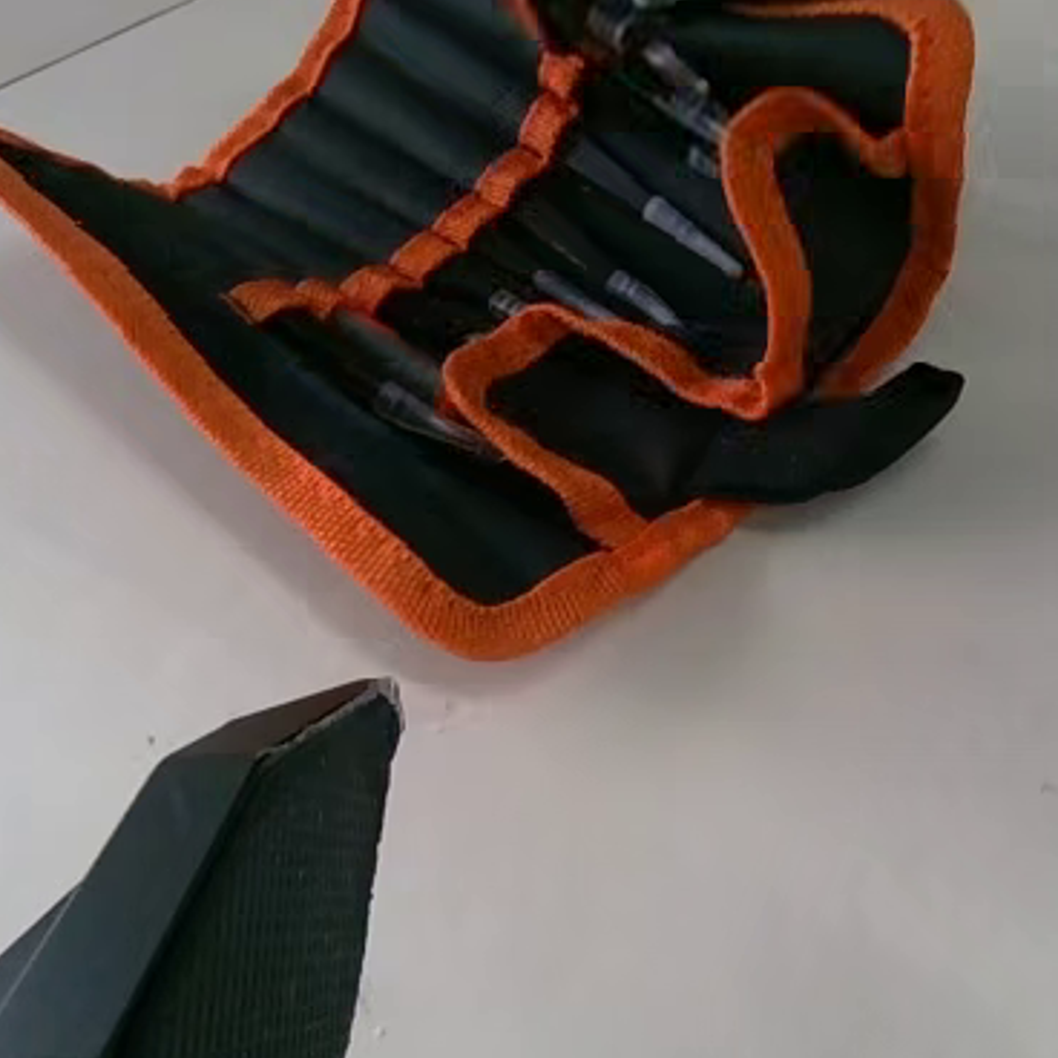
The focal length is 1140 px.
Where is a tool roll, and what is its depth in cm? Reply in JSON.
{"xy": [550, 277], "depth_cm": 23.3}
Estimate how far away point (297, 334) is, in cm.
21.9
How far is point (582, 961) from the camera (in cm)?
15.9
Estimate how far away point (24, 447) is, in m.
0.214
